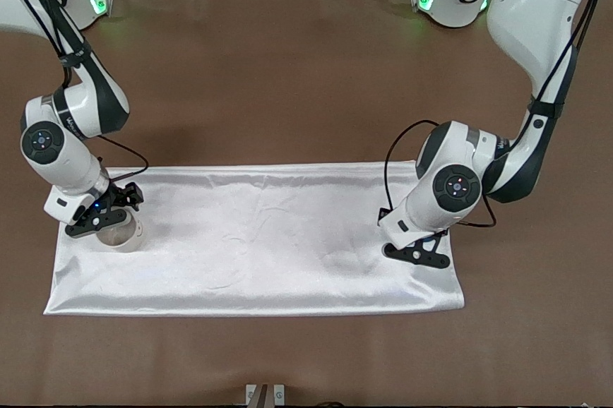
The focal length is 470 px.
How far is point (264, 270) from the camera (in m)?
1.03
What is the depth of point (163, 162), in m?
1.14
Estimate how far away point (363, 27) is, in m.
1.26
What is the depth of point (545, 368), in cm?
96.0
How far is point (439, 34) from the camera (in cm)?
125.3
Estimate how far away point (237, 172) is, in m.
1.10
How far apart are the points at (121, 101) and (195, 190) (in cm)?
35.3
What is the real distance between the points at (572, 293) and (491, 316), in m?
0.19
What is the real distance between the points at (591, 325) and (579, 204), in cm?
27.0
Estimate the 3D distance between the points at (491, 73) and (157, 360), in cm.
106.6
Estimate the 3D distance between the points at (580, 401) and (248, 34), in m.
1.11
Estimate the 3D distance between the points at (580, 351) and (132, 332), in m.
0.94
